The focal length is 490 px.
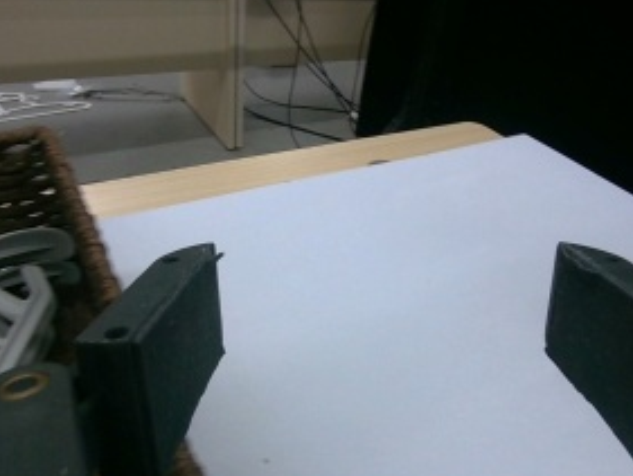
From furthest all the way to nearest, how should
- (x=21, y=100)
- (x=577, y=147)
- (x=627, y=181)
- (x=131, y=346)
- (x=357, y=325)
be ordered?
(x=21, y=100) → (x=577, y=147) → (x=627, y=181) → (x=357, y=325) → (x=131, y=346)

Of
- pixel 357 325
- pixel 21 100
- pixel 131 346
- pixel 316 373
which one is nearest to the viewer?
pixel 131 346

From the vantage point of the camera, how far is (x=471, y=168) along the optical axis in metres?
0.606

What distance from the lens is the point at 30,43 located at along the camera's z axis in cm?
145.8

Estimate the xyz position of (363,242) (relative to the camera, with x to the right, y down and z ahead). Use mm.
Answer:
(45, 4, 462)

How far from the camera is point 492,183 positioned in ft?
1.903

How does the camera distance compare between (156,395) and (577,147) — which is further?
(577,147)

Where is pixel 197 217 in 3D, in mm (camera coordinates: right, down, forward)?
(-111, -19, 466)

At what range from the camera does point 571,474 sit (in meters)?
0.293

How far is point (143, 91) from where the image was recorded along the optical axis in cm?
233.1

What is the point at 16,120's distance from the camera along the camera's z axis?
6.492 ft

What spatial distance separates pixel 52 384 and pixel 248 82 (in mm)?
2532

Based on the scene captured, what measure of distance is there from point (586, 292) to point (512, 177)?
1.826 feet

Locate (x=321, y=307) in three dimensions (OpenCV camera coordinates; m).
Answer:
(0.004, 0.055, 0.389)

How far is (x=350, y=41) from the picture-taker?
1.879 meters

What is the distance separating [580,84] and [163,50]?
1262 mm

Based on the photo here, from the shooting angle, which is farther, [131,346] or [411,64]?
[411,64]

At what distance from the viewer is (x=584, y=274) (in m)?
0.086

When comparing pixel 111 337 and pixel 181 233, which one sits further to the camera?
pixel 181 233

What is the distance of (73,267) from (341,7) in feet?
5.532

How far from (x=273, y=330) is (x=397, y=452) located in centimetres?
12.4

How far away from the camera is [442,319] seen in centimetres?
39.1

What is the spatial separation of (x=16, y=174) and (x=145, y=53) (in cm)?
144.5
